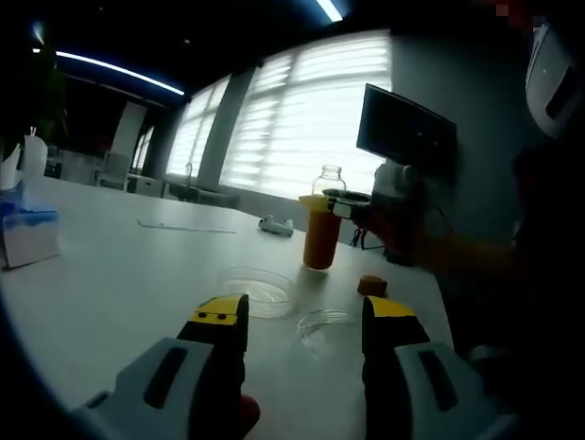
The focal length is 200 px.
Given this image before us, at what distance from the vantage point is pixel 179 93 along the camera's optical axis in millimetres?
3128

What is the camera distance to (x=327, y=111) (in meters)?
1.545

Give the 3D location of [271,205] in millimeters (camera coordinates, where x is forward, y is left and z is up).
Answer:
(1813, 189, 129)

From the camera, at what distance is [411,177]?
0.873 ft

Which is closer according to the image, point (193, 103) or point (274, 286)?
point (274, 286)

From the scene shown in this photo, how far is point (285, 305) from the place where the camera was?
0.799 ft

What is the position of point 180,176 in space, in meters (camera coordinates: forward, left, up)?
(3.161, 2.022, 0.770)

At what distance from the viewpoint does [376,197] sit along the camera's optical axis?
11.88 inches

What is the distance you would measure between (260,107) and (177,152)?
238.6cm

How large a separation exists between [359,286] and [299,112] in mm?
1829

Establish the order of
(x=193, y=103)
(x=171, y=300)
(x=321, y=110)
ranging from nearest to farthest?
(x=171, y=300) → (x=321, y=110) → (x=193, y=103)

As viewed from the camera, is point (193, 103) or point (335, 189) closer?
point (335, 189)

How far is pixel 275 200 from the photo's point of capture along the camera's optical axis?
1.790 m

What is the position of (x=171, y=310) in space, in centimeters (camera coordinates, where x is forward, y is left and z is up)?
(16.6, 12.7, -9.6)

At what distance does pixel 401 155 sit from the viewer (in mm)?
838

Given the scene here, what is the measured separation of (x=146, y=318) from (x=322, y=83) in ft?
6.767

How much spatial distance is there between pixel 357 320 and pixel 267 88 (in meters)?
2.576

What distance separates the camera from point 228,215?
0.933m

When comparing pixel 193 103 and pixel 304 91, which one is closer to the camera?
pixel 304 91

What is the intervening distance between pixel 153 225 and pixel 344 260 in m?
0.530

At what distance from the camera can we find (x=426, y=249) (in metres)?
0.280

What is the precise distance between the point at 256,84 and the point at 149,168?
3680 mm

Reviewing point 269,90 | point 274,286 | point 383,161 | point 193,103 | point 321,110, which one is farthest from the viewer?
point 193,103
